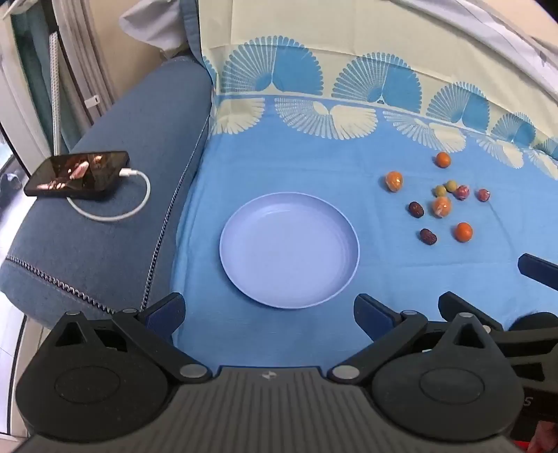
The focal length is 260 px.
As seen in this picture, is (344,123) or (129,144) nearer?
(129,144)

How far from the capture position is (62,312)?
18.2cm

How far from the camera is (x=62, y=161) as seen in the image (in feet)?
0.882

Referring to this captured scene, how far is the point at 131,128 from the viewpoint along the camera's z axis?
0.351 metres

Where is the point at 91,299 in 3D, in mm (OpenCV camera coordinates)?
(-183, 68, 211)

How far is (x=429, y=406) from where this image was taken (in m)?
0.041

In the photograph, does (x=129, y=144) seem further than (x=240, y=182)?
No

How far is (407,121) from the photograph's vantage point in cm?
61.6

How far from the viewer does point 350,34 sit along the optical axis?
1.647ft

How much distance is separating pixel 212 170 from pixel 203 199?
0.264ft

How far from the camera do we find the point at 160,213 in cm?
35.7

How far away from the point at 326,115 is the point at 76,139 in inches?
31.64

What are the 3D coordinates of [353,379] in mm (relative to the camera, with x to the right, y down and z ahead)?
(21, 38, 57)

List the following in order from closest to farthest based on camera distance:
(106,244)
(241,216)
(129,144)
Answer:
1. (106,244)
2. (129,144)
3. (241,216)

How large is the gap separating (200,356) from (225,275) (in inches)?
4.71

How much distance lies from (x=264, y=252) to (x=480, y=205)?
1.604 feet

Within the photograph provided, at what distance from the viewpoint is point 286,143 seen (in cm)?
56.2

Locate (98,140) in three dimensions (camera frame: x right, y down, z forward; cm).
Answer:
(-27.1, -14.3, 32.0)

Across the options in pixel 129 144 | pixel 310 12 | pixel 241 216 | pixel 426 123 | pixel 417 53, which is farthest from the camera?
pixel 426 123

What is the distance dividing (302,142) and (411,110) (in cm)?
38.5

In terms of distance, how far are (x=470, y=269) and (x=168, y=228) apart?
0.512 m

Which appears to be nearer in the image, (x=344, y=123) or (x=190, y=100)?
(x=190, y=100)

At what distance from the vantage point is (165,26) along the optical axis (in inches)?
19.48
